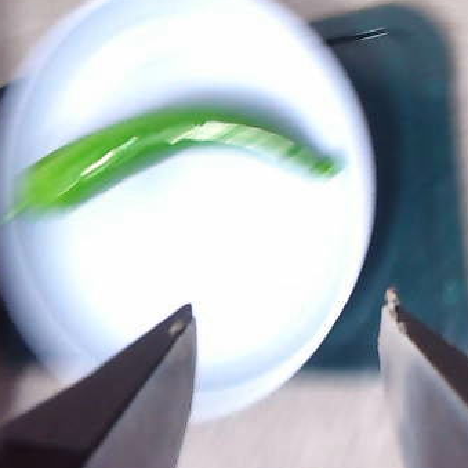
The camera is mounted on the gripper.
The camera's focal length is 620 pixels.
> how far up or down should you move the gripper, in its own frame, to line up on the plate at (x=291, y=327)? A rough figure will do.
Move 8 cm down.
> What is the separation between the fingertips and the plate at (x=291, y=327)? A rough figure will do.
Something like 14 cm.
